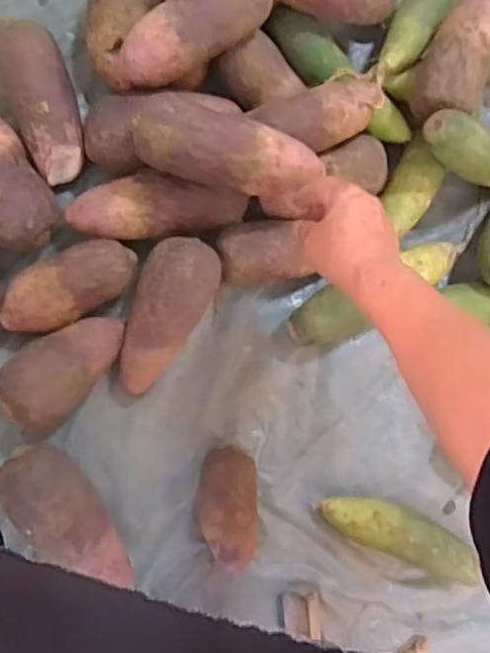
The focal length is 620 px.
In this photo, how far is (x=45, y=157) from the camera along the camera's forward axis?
23.85 inches

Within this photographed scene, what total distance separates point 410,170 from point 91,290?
362 millimetres

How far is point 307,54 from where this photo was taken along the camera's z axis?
2.191ft

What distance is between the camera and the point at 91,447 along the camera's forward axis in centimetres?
64.5

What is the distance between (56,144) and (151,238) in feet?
0.428

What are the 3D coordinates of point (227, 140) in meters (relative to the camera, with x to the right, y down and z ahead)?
(-0.017, -0.169, 0.567)

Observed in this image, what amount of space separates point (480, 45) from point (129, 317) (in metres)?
0.451

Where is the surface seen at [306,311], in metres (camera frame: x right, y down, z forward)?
(0.065, -0.016, 0.663)

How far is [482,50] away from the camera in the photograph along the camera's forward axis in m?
0.648

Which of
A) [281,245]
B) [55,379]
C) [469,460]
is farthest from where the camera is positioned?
[281,245]

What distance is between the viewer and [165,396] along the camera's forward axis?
2.185 feet

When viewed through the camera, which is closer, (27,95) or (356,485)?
(27,95)

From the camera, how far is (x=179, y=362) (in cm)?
67.1

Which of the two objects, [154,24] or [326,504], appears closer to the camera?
[154,24]

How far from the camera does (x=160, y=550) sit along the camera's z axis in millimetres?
651

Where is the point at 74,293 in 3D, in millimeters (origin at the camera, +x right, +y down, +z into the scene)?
(-166, -32, 596)

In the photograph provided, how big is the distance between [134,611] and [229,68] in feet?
1.755

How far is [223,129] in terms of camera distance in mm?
565

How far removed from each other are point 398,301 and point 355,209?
0.099m

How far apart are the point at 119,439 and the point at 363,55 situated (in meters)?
0.528

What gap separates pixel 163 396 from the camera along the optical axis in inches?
26.21

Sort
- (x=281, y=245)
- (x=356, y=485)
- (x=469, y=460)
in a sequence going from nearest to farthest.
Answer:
(x=469, y=460), (x=281, y=245), (x=356, y=485)
